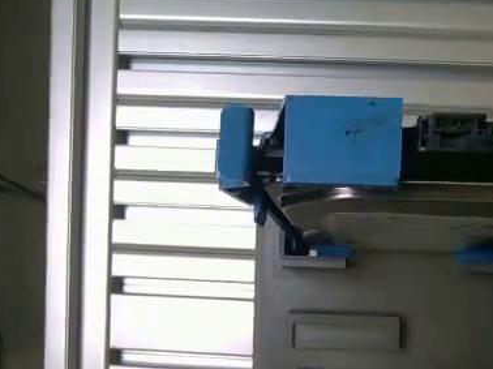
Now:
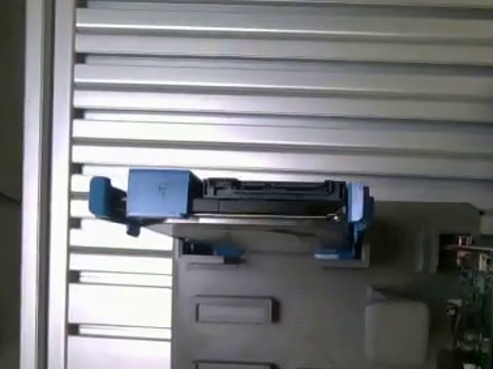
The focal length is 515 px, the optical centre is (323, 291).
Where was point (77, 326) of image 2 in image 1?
[120, 352]
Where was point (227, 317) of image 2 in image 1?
[335, 342]
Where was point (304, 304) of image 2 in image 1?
[439, 323]
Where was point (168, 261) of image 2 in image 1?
[250, 264]
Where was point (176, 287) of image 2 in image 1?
[261, 299]
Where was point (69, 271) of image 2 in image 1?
[111, 278]
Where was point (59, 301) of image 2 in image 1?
[97, 319]
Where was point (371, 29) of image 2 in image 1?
out of view
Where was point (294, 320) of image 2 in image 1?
[425, 345]
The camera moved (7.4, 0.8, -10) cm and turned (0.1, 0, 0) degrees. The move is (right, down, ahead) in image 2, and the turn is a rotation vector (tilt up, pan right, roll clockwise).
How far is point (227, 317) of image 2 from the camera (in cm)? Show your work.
Same point in image 1: (335, 342)
Lens distortion: small
Without the rotation = (335, 342) rotated by (-0.1, 0, 0) degrees = (335, 343)
Disparity in x = 335 - 227 = 108 px
Pixels from centre = 335 - 323 = 12 px
Depth = (focal length * move right - pixels from centre * move ahead) / disparity = (515 * 7.4 - 12 * (-10)) / 108 = (3811 - (-120)) / 108 = 3931 / 108 = 36.4 cm
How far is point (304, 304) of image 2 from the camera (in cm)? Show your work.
Same point in image 1: (439, 323)
Lens distortion: small
Without the rotation = (439, 323) rotated by (-0.1, 0, 0) degrees = (439, 324)
Disparity in x = 439 - 304 = 135 px
Pixels from centre = 439 - 323 = 116 px
Depth = (focal length * move right - pixels from centre * move ahead) / disparity = (515 * 7.4 - 116 * (-10)) / 135 = (3811 - (-1160)) / 135 = 4971 / 135 = 36.8 cm
